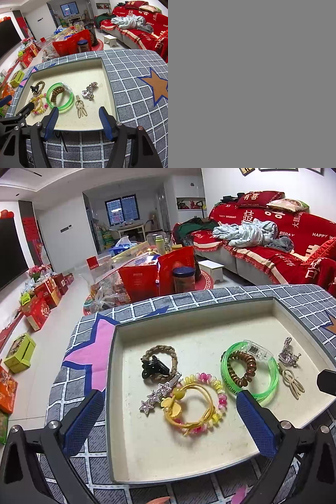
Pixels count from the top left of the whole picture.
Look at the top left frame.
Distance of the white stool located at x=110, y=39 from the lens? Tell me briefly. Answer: The white stool located at x=110, y=39 sits 1.304 metres from the camera.
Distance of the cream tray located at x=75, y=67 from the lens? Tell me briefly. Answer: The cream tray located at x=75, y=67 sits 0.270 metres from the camera.
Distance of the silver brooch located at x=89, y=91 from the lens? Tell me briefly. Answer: The silver brooch located at x=89, y=91 sits 0.201 metres from the camera.
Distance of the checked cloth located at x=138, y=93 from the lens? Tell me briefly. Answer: The checked cloth located at x=138, y=93 sits 0.178 metres from the camera.
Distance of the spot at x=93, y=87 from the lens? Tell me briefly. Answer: The spot at x=93, y=87 sits 0.213 metres from the camera.
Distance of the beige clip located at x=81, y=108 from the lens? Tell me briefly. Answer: The beige clip located at x=81, y=108 sits 0.180 metres from the camera.
